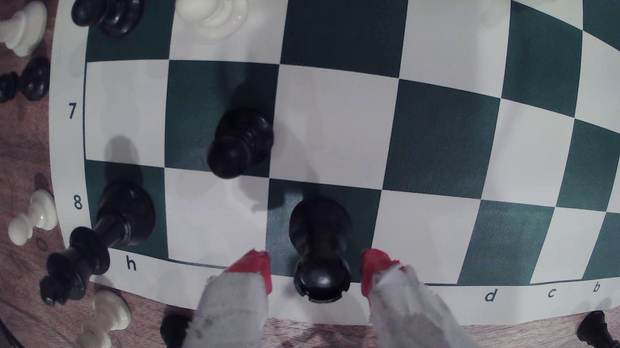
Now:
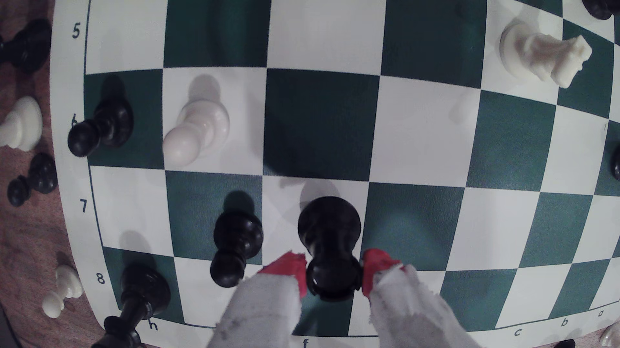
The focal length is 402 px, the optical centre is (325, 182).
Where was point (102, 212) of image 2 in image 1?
[91, 116]
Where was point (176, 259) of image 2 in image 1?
[167, 172]
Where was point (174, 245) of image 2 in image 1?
[167, 152]
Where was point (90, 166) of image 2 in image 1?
[87, 64]
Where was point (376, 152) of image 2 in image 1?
[407, 47]
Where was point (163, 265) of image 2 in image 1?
[151, 180]
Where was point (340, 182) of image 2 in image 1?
[367, 78]
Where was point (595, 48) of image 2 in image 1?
out of view
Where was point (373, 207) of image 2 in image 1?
[403, 110]
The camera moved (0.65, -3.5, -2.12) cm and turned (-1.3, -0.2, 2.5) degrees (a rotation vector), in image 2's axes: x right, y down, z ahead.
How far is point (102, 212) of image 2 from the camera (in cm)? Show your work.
Match in image 1: (91, 116)
Lens distortion: too large to triangulate
Depth ≈ 13.8 cm
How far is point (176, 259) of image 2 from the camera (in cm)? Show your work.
Match in image 1: (167, 172)
Lens distortion: too large to triangulate
Depth ≈ 14.6 cm
